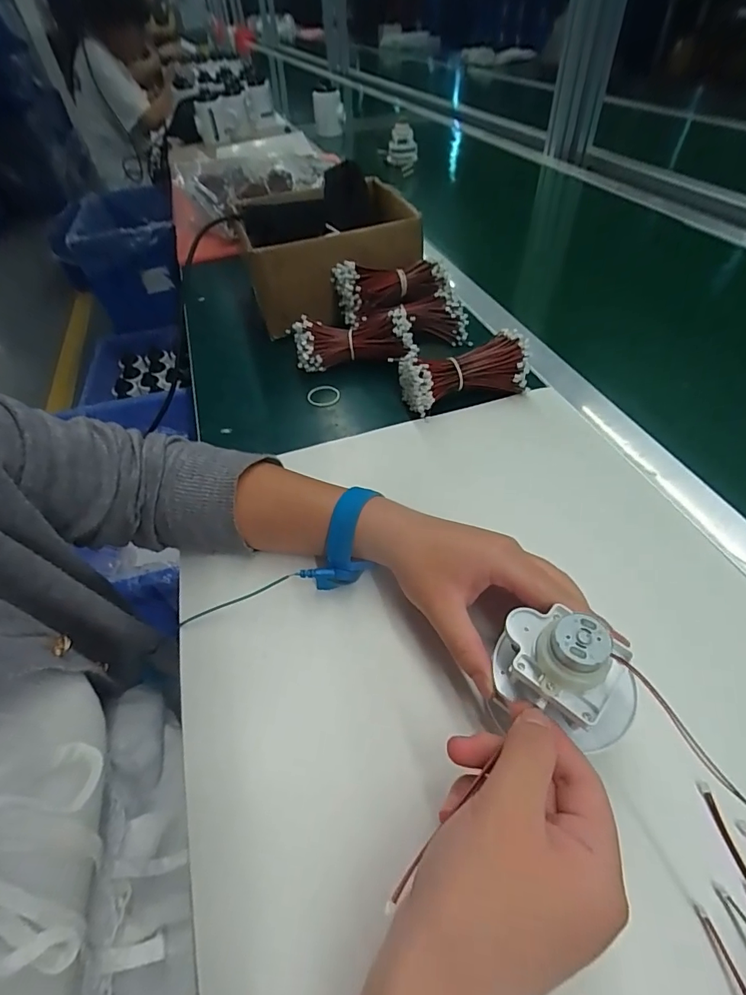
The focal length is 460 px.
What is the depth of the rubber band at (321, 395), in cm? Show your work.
Edge pixels: (306, 396), (340, 396)
Actual size ≈ 3.6 cm
Size in pixels = 340 - 306 = 34 px
Distance from the camera = focal length · actual size / size in pixels = 460 · 3.6 / 34 = 48.7 cm
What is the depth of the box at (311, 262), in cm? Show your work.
Edge pixels: (248, 272), (422, 230)
Actual size ≈ 23.1 cm
Size in pixels = √((422 - 248)² + (272 - 230)²) = 179 px
Distance from the camera = focal length · actual size / size in pixels = 460 · 23.1 / 179 = 59.4 cm
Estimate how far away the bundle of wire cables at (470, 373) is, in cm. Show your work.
Edge pixels: (400, 389), (527, 358)
Actual size ≈ 12.9 cm
Size in pixels = √((527 - 400)² + (389 - 358)²) = 131 px
Distance from the camera = focal length · actual size / size in pixels = 460 · 12.9 / 131 = 45.3 cm
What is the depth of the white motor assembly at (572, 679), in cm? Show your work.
Edge pixels: (584, 613), (584, 753)
Actual size ≈ 6.8 cm
Size in pixels = 753 - 613 = 140 px
Distance from the camera = focal length · actual size / size in pixels = 460 · 6.8 / 140 = 22.3 cm
